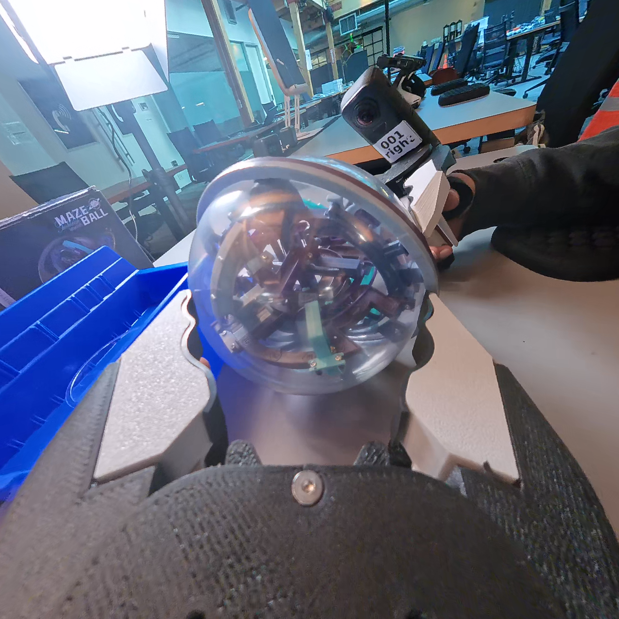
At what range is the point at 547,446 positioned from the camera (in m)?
0.06

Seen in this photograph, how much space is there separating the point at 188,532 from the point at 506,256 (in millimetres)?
350

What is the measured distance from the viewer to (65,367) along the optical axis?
29.1 cm

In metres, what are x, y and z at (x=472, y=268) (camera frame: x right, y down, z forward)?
(0.178, -0.045, 0.284)

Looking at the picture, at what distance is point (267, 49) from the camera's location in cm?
84.9

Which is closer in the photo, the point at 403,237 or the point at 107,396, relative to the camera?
the point at 107,396

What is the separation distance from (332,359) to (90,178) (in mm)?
5518

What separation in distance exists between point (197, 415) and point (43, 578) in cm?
3.3

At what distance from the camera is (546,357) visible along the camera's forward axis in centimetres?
18.9

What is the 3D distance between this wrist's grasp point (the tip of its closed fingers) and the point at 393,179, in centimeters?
16.3

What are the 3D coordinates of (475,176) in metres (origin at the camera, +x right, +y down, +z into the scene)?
(0.160, -0.129, 0.251)

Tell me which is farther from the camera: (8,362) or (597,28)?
(597,28)

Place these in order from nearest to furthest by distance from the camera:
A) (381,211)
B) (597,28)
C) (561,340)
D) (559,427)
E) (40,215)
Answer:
(381,211) < (559,427) < (561,340) < (40,215) < (597,28)

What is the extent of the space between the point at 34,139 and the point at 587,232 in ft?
18.13

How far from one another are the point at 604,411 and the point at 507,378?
14.5cm

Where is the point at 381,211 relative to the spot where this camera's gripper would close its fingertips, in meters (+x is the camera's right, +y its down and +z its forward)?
(0.031, -0.028, -0.042)

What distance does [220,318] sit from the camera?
13.6 centimetres

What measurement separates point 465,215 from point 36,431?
0.48m

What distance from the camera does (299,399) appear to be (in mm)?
215

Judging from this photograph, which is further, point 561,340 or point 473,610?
point 561,340

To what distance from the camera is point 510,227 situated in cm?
28.0

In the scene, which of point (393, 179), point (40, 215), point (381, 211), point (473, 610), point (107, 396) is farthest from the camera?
point (40, 215)

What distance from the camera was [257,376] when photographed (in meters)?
0.15

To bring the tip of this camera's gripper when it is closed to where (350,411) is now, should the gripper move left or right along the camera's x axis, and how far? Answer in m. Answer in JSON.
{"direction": "right", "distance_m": 0.031}

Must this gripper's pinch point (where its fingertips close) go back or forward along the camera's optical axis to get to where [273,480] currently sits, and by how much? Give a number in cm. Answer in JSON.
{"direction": "back", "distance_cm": 10.2}

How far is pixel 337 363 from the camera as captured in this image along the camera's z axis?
14.0cm

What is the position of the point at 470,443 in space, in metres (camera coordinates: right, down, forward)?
(0.038, 0.032, 0.062)
